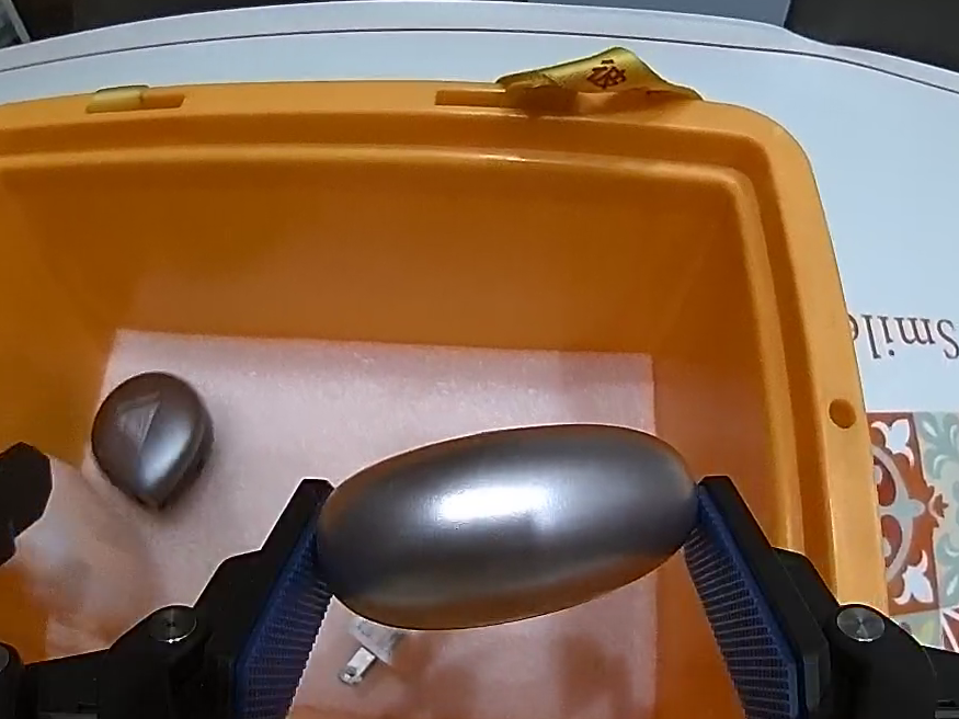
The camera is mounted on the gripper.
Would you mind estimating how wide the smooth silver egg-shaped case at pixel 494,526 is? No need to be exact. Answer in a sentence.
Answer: From the image, the width of the smooth silver egg-shaped case at pixel 494,526 is estimated at 0.03m.
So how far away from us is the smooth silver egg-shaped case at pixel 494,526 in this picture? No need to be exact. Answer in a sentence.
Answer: The scene depth at the smooth silver egg-shaped case at pixel 494,526 is 0.09m.
